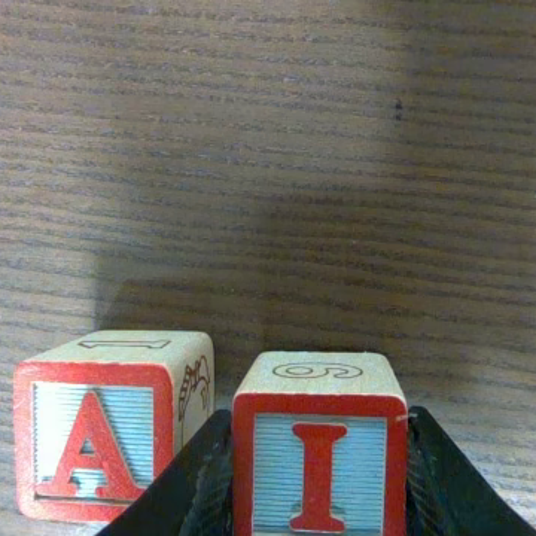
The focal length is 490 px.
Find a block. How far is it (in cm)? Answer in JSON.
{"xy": [320, 407], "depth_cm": 8.2}
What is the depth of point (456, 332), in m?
0.114
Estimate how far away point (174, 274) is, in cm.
11.6
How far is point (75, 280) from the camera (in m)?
0.117
